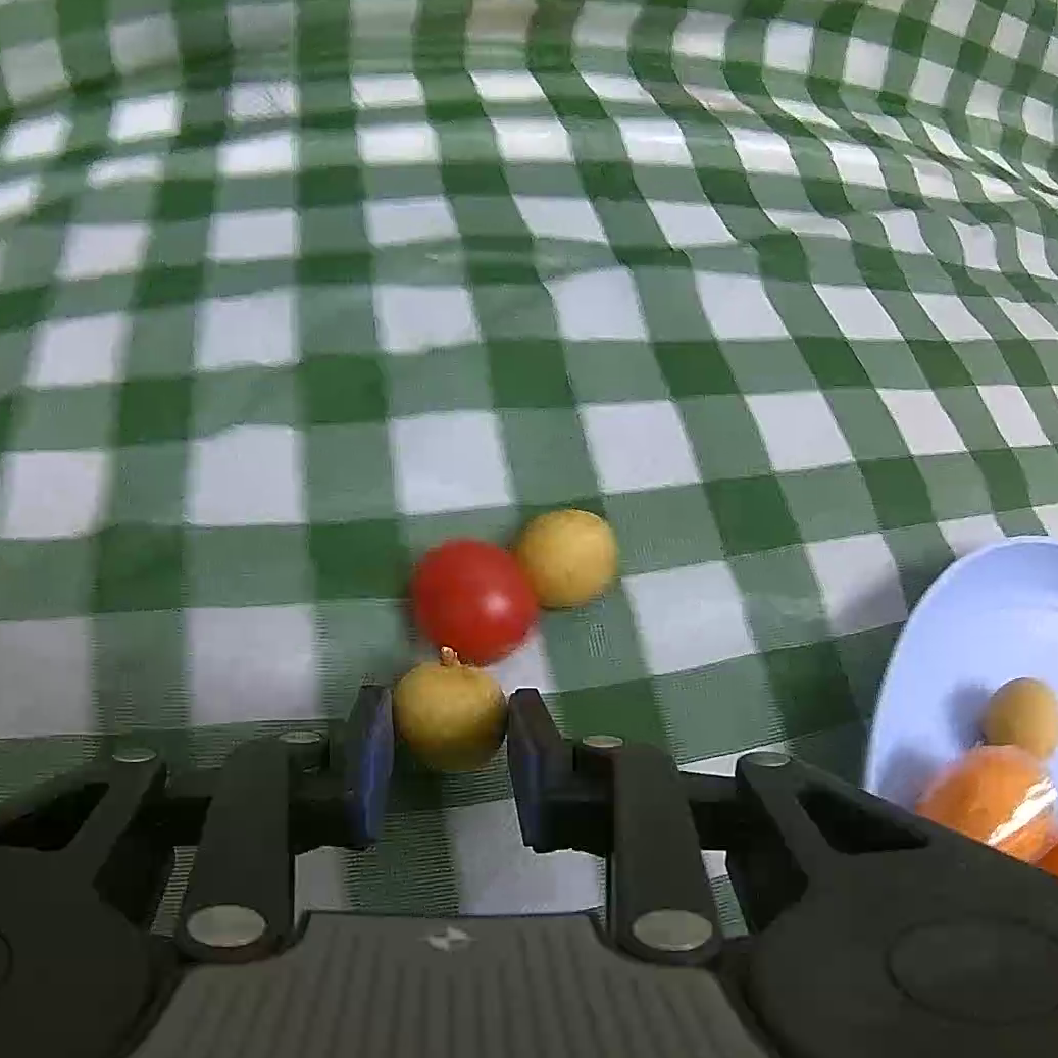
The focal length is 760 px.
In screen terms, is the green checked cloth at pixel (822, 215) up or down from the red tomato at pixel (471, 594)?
up

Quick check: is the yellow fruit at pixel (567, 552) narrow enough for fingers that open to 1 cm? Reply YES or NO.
NO

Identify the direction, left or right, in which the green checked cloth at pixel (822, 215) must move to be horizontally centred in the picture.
left

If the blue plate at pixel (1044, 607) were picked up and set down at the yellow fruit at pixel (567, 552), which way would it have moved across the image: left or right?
left

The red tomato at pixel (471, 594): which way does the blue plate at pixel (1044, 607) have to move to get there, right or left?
left

